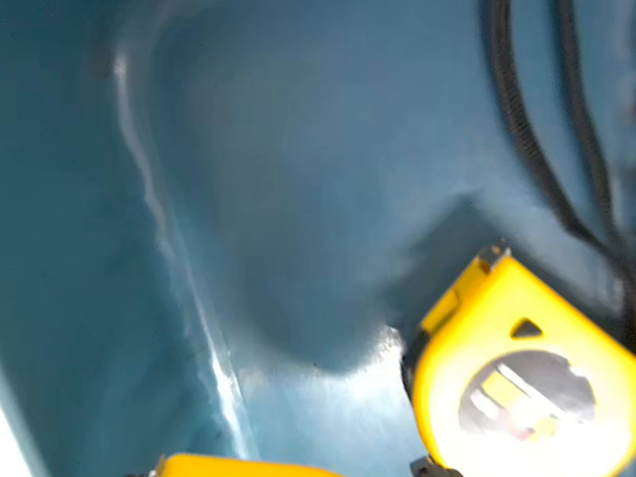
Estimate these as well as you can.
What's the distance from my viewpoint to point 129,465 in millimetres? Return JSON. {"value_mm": 116}
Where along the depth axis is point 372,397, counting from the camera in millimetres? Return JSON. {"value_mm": 154}
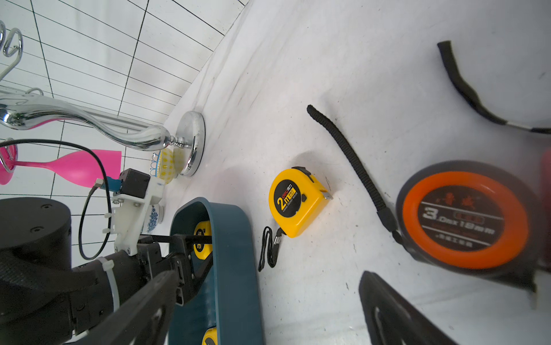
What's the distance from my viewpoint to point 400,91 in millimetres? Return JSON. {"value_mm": 152}
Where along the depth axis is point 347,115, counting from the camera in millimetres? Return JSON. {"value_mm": 183}
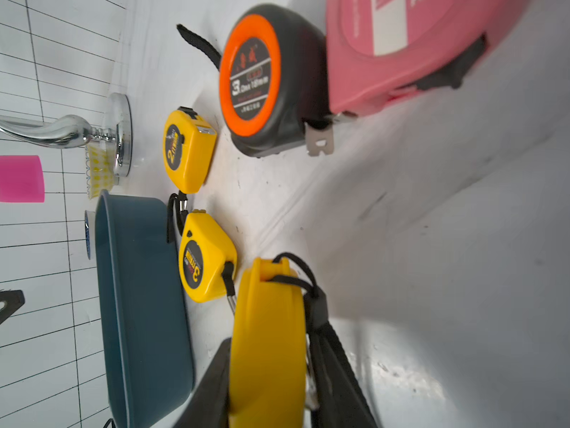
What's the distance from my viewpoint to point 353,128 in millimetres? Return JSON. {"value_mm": 109}
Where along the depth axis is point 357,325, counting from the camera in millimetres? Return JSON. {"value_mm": 113}
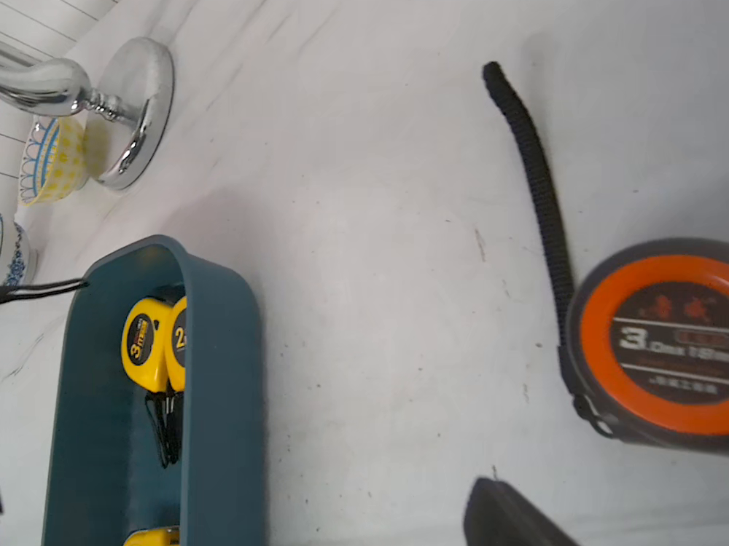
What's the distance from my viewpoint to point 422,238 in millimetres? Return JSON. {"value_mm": 251}
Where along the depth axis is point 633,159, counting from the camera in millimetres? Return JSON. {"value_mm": 209}
